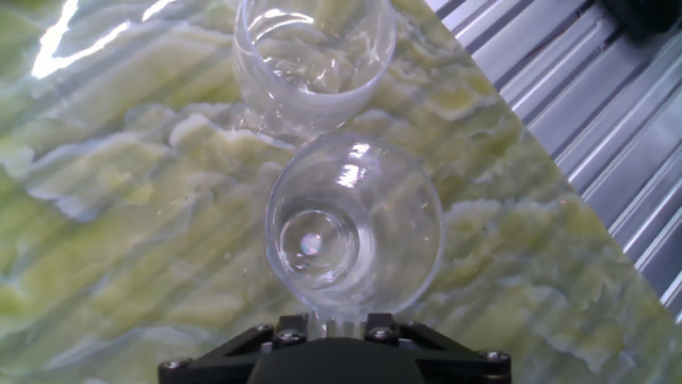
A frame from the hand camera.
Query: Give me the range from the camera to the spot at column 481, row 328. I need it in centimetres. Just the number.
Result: 38.2
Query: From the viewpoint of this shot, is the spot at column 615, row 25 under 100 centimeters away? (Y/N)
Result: Y
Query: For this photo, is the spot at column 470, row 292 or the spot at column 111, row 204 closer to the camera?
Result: spot at column 111, row 204
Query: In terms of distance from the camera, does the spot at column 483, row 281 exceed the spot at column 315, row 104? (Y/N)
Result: Y
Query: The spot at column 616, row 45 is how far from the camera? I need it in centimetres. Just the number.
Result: 46.7
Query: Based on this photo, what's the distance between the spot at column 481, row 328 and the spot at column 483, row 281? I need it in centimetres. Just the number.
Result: 3.7
